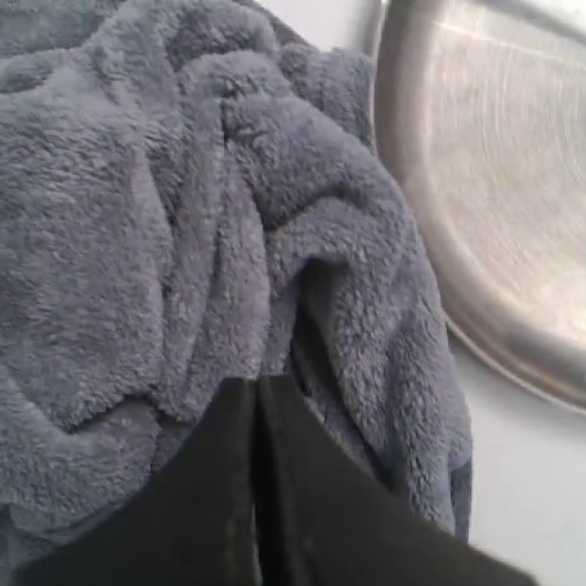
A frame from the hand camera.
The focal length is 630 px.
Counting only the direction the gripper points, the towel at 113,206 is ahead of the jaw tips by 0.091 m.
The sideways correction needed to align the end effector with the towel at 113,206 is 0.044 m to the left.
